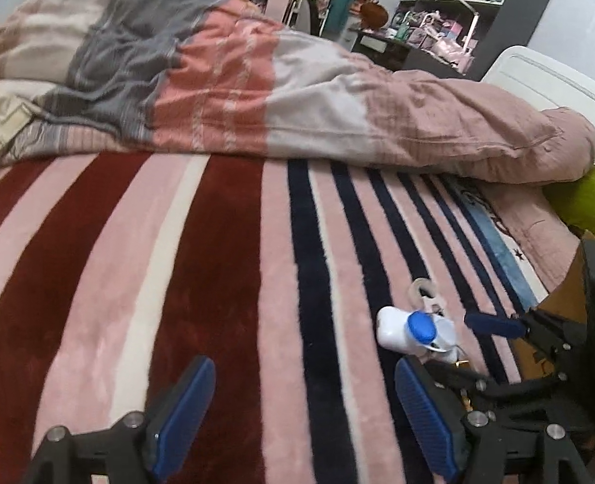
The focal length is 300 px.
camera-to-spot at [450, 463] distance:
0.055 m
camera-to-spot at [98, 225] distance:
0.232 m
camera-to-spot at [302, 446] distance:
0.155 m
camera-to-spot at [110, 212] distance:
0.247 m
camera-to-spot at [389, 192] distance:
0.453 m
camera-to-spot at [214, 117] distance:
0.357 m
